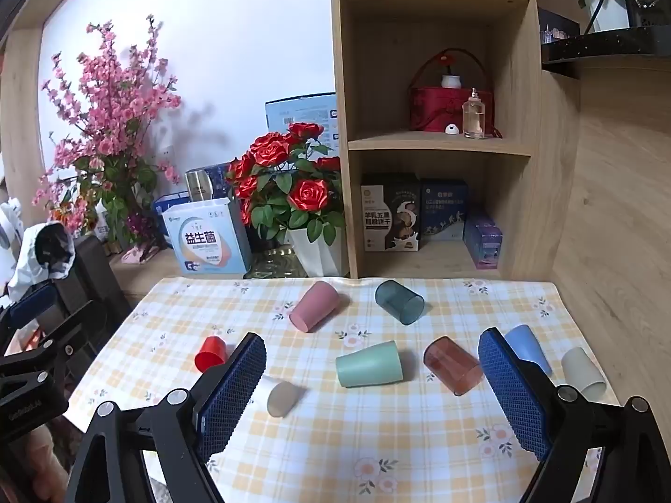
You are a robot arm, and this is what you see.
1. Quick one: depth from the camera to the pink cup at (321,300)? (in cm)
60.7
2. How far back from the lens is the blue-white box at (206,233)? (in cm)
79.0
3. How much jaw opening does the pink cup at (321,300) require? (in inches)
2.5
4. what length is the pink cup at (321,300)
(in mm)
119
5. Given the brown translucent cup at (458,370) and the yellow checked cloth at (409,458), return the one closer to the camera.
yellow checked cloth
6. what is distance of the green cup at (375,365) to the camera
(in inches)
17.7
